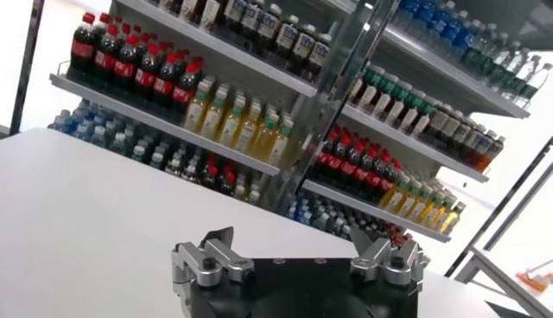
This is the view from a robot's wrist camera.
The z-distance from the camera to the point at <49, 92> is 1.42 m.
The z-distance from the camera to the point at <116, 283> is 0.34 m.
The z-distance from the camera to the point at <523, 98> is 1.28 m.
